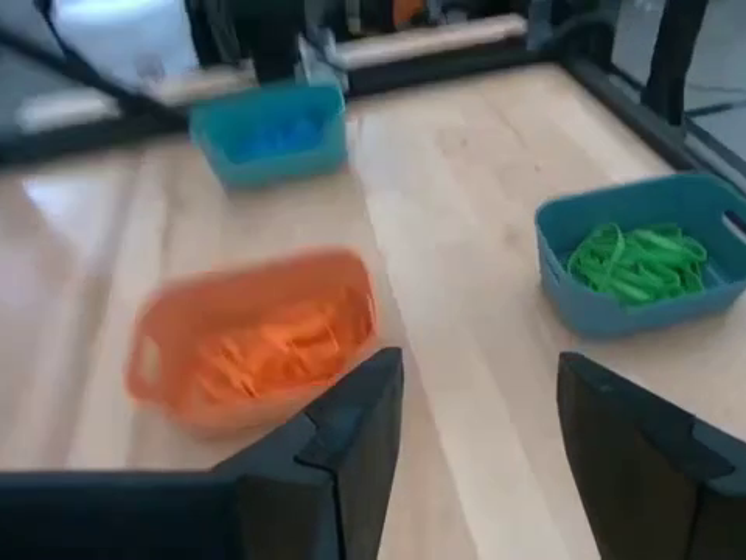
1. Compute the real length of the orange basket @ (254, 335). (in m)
Somewhere around 0.155 meters.
